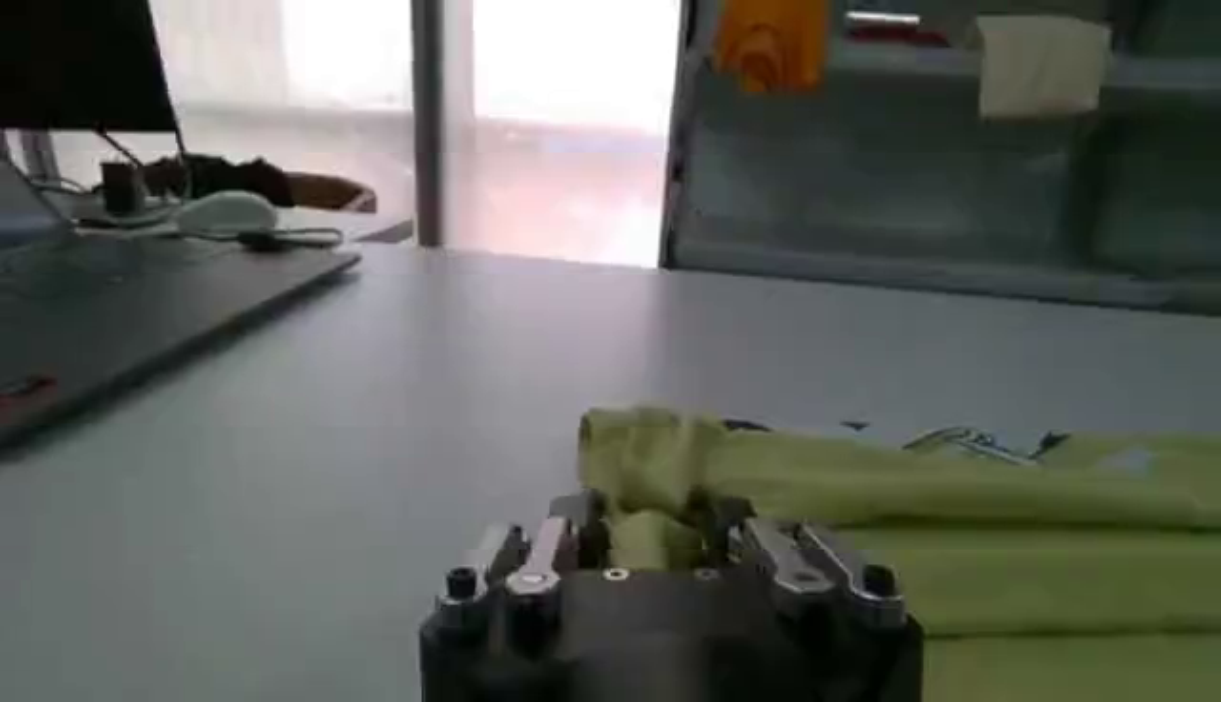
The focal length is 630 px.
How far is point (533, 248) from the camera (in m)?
1.828
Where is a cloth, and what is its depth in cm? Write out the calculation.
Pixel: (769, 46)
Edge pixels: (714, 46), (827, 46)
Span in pixels = 827 - 714 = 113 px
Actual span ≈ 18.8 cm
Depth = focal length * actual span / span in pixels = 630 * 18.8 / 113 = 104.8 cm
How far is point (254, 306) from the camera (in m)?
0.391
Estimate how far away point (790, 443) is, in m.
0.267
